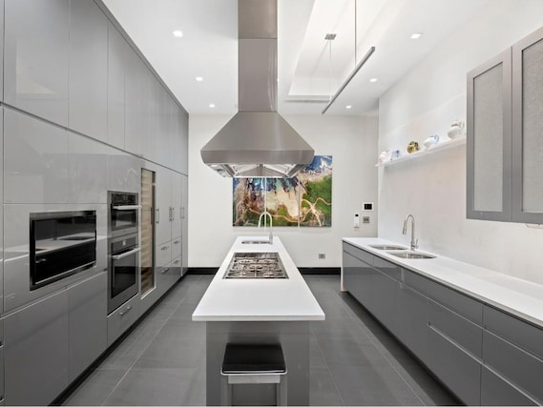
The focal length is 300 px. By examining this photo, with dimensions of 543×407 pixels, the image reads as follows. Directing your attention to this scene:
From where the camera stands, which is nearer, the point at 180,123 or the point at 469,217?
the point at 469,217

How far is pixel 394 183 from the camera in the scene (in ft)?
14.5

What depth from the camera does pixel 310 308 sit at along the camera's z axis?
164 centimetres

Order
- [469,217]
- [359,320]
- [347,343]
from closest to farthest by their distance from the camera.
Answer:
[469,217], [347,343], [359,320]

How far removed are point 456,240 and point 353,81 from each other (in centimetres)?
255

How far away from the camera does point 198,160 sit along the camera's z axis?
5.84 m

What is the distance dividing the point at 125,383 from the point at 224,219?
375 centimetres

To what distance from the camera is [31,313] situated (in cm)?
169

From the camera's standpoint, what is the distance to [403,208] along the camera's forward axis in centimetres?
415

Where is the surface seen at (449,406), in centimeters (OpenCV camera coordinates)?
(125, 142, 215)

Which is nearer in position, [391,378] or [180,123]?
[391,378]

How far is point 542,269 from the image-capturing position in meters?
2.10

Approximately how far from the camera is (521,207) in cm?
169

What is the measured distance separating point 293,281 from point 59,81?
2.12 metres

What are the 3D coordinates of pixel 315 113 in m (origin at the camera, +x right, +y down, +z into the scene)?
(0.85, -1.76, 5.90)

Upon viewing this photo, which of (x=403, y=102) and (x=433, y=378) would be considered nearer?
(x=433, y=378)

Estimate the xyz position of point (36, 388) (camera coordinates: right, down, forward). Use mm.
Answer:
(-1416, 1115, 1748)

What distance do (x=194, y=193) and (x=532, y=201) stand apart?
5152mm

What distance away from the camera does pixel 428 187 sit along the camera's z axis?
352cm

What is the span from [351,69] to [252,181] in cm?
262

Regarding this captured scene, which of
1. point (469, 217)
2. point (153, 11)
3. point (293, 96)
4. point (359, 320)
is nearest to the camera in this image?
point (469, 217)

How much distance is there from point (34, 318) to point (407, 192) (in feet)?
13.3

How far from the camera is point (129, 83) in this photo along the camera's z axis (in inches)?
122
